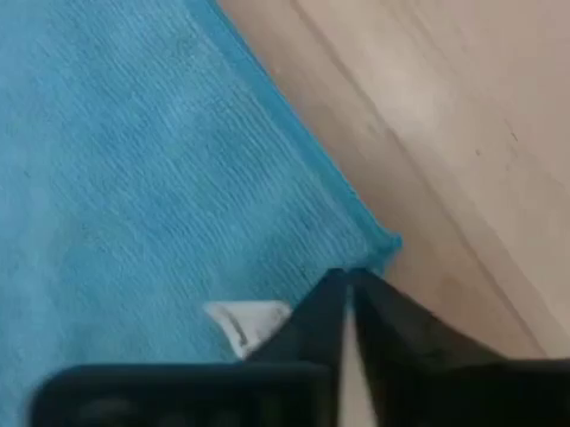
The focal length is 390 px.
I'd like the distance from the camera to the spot at [201, 239]. Use millimetres. A rough figure will do. Digits only. Answer: 126
Tell me the distance from the viewpoint to the small white label located at [246, 320]. Use millimetres. A rough figure will do. Digits only. Answer: 123
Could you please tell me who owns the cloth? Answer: I'm sorry, but I can't tell who owns the cloth from a photo.
Can you measure the small white label located at [246, 320] to the spot at [143, 106] in millimetres? A rough figure will do. Digits only. Answer: 77
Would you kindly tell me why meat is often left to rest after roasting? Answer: Resting helps the meat hold on to its juices when it is carved.
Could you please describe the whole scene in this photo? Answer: A blue ribbed cloth with a stitched border lies on a light wood-look surface, with one of its corners pointing to the right. Dark, blurry gripper parts appear along the bottom edge, next to a small white tag-like piece on the cloth.
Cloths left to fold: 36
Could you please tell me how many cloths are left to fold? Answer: There are 36 cloths left to fold.
How much distance separates the camera from the spot at [377, 161] in millimetres? A rough figure will do. Digits only. Answer: 120
